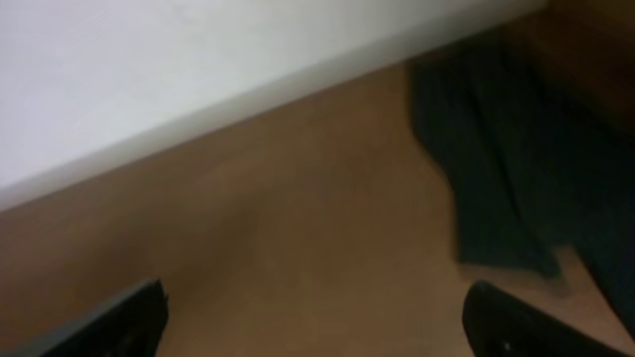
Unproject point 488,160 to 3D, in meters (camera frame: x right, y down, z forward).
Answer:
(0.210, -0.021, 0.387)

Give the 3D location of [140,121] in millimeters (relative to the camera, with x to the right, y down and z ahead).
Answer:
(-270, -86, 495)

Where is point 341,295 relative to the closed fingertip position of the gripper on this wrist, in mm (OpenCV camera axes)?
(29, 91, 249)

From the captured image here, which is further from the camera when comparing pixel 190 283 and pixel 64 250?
pixel 64 250

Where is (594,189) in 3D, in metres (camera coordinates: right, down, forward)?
(0.304, 0.014, 0.345)

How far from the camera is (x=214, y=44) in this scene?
1.429ft

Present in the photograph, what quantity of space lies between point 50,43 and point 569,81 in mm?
653

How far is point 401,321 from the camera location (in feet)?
1.047

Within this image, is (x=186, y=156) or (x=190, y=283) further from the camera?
(x=186, y=156)

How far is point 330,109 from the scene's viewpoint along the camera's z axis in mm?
485

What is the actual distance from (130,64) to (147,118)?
9.3 centimetres

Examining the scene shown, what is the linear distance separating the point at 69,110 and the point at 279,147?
296 millimetres

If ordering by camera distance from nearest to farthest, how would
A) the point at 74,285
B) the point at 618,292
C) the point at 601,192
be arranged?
the point at 618,292, the point at 601,192, the point at 74,285

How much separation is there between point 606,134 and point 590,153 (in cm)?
3.5

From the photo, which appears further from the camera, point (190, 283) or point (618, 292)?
point (190, 283)

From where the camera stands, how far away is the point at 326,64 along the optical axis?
518 mm

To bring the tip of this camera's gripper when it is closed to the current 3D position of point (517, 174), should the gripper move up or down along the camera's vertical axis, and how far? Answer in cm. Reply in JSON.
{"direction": "up", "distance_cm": 3.9}

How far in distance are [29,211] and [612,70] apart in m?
0.868

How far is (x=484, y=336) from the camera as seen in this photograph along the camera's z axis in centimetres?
8.4

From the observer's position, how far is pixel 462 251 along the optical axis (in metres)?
0.343

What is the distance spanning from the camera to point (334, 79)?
0.517 meters

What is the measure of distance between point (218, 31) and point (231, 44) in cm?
2.4

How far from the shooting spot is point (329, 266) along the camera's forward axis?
1.191ft

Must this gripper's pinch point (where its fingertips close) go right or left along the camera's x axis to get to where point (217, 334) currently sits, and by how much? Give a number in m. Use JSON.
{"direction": "left", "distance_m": 0.105}

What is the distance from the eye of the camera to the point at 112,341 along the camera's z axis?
2.78 inches

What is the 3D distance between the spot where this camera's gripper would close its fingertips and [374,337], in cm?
26.1

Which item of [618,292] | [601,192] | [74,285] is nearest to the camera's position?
[618,292]
